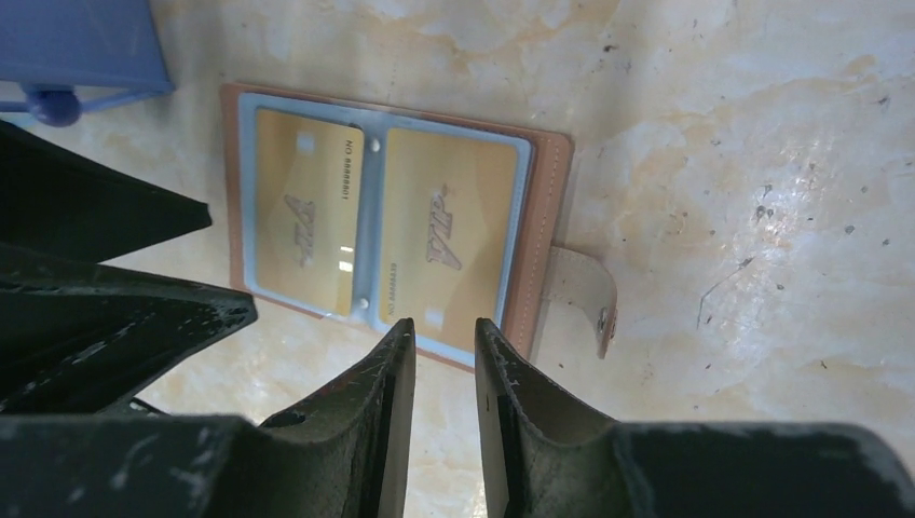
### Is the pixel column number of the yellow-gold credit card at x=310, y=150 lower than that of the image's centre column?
yes

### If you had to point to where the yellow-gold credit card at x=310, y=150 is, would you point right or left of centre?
left

